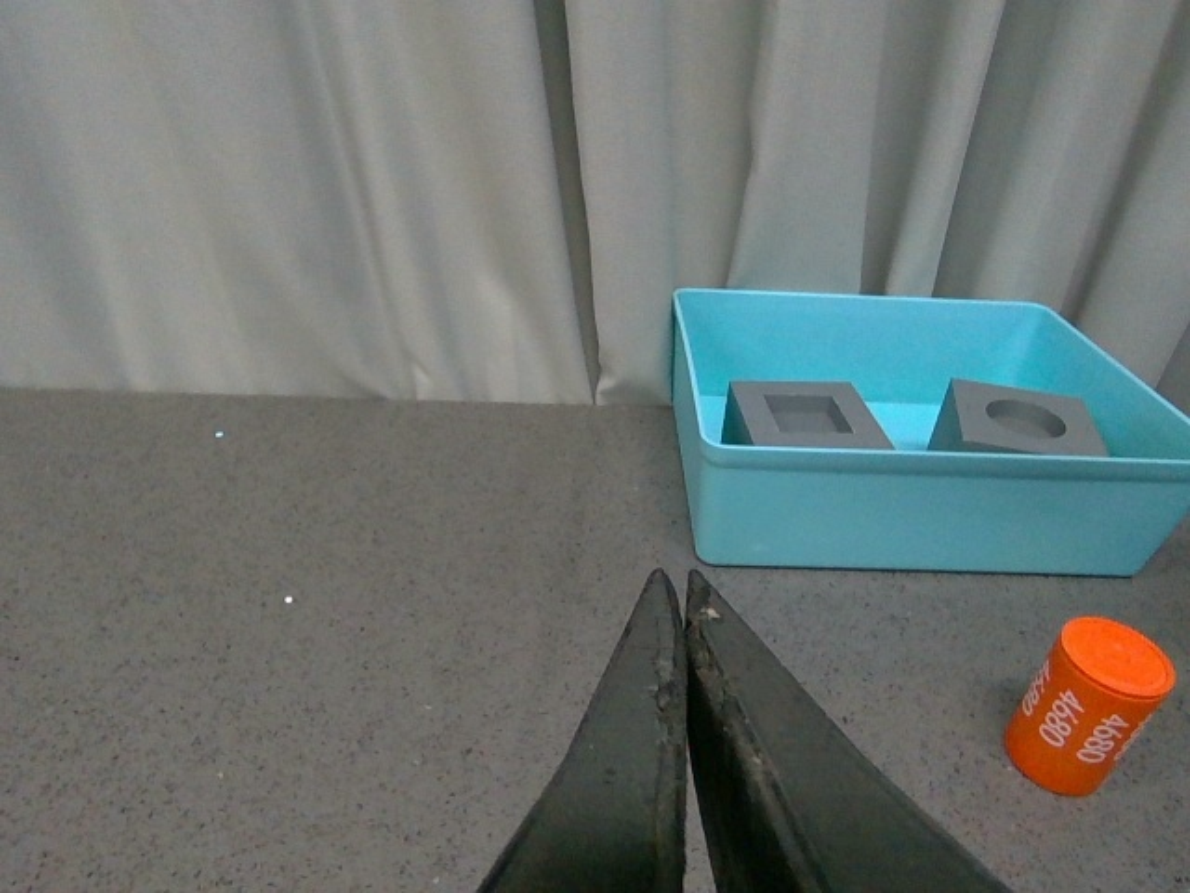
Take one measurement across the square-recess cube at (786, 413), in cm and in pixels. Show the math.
True span: about 9.6 cm
Endpoints: (726, 412), (873, 415)
Span in pixels = sqrt((873 - 726)^2 + (415 - 412)^2) = 147 px
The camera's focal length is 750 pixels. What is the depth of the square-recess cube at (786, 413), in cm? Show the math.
Depth = focal length * true span / span in pixels = 750 * 9.6 / 147 = 49.0 cm
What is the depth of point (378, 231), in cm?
57.9
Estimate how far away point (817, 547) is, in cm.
47.3
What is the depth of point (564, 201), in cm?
56.8
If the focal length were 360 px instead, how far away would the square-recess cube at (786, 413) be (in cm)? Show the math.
Depth = focal length * true span / span in pixels = 360 * 9.6 / 147 = 23.5 cm
